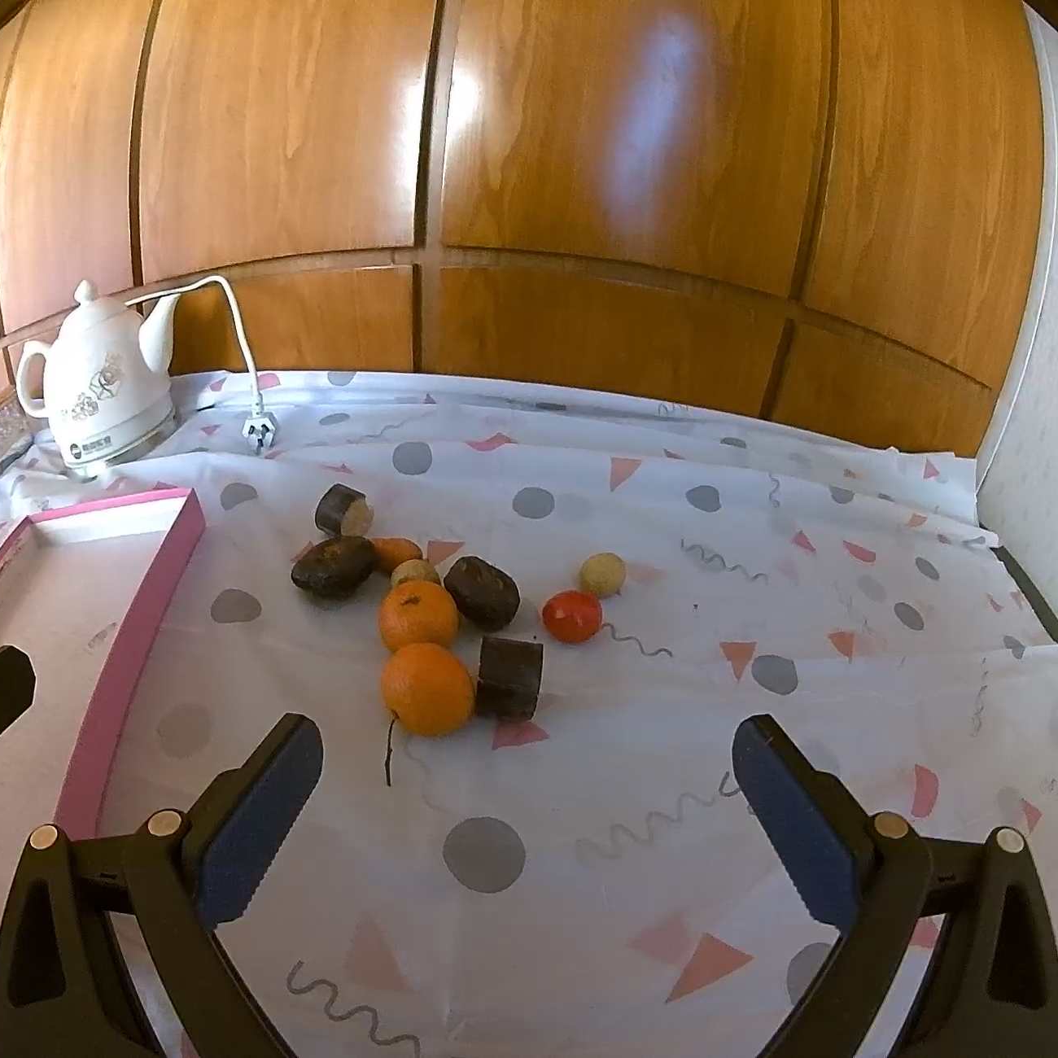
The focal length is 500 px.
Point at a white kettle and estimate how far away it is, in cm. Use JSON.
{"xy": [110, 409], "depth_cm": 33.8}
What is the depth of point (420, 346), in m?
0.48
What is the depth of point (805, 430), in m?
0.51
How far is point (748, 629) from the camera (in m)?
0.28
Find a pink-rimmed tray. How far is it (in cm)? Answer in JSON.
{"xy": [96, 626], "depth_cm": 21.6}
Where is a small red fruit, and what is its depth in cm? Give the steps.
Pixel: (570, 615)
Endpoints: (550, 633), (596, 599)
Size in the image = √((596 − 550)² + (633 − 599)²) = 57 px
Real size ≈ 3.0 cm
Depth = focal length × real size ÷ size in the image = 500 × 3.0 ÷ 57 = 26.3 cm
